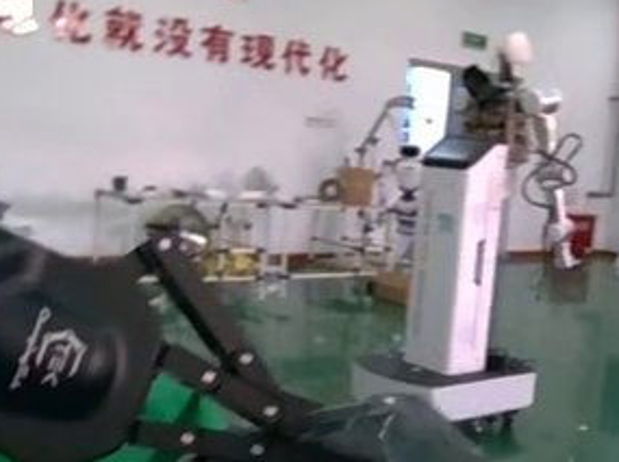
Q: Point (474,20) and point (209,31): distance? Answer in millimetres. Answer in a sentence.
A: distance from point (474,20) to point (209,31) is roughly 2396 millimetres
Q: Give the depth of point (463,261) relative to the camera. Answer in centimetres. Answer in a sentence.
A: Point (463,261) is at a depth of 319.3 centimetres.
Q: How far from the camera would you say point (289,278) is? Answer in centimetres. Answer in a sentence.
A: From where the picture was taken, point (289,278) is about 613.3 centimetres away.
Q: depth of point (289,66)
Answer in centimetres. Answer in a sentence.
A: The z-distance from the camera to point (289,66) is 662.3 centimetres.
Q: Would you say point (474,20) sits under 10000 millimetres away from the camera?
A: Yep.
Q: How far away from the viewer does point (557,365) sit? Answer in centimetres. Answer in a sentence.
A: Seen from the camera, point (557,365) lies at a depth of 435.1 centimetres.
